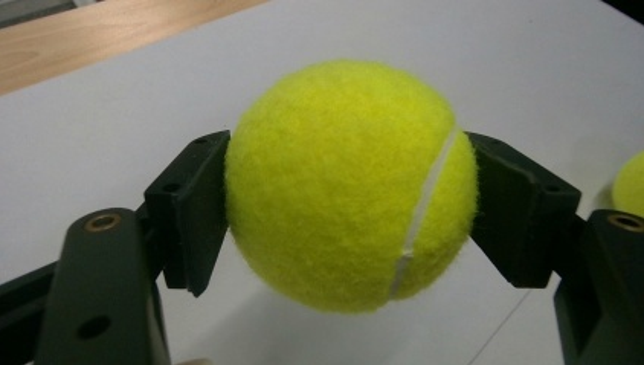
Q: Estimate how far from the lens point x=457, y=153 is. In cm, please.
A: About 8.0 centimeters from the camera.
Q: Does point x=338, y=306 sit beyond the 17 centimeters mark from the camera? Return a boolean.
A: False
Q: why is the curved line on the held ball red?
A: it's not red, it's white
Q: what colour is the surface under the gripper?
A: white or pale grey
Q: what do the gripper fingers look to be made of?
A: They look like they're made of hard plastic.
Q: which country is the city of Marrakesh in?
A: Morocco
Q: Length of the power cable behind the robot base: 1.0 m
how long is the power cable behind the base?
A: 1.0 m
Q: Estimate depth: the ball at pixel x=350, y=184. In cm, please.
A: Estimated at 7.3 centimeters.
